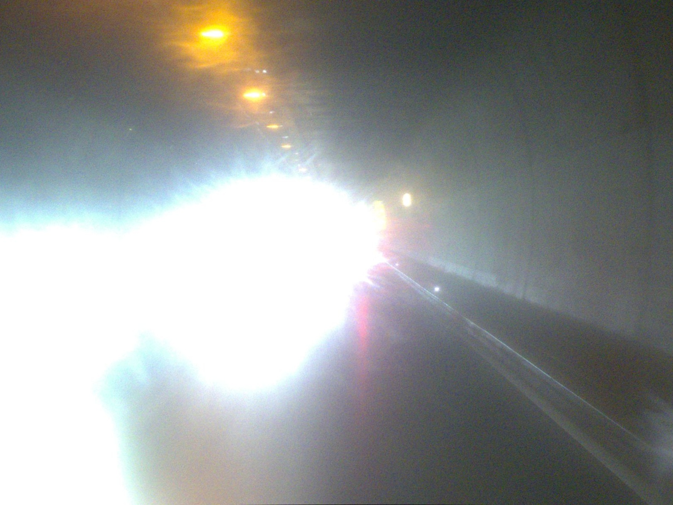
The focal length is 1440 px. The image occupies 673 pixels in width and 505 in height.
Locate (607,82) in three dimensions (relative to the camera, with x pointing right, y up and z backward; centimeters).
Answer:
(355, 221, -1882)

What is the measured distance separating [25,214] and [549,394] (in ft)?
18.8

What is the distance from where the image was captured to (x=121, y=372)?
15.2 m

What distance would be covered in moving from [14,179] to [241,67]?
1526cm

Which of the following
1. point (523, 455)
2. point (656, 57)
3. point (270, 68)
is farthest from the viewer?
point (270, 68)

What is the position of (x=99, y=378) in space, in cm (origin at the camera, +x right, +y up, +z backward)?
(-247, -131, -1512)

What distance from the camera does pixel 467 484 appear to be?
8.66 m

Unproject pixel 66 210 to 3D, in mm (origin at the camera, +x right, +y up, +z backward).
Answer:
(-2834, 443, -15170)

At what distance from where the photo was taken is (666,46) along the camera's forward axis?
50.2ft

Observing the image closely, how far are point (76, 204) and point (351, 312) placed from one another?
21456 millimetres

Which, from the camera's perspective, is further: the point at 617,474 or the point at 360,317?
the point at 360,317

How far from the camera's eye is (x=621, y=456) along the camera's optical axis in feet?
32.5

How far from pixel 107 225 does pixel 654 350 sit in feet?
19.8

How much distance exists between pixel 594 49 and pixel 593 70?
615 mm

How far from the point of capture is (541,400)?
43.2 feet

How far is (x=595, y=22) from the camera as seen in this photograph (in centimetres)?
1842

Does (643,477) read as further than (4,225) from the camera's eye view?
No

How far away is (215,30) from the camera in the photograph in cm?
2455

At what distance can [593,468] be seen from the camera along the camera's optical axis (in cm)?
928

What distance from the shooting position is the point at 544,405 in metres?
12.7

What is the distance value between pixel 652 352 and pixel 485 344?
418 cm

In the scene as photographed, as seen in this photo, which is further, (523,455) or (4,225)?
(4,225)

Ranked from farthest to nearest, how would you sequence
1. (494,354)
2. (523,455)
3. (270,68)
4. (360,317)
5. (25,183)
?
(360,317) > (270,68) > (494,354) > (25,183) > (523,455)
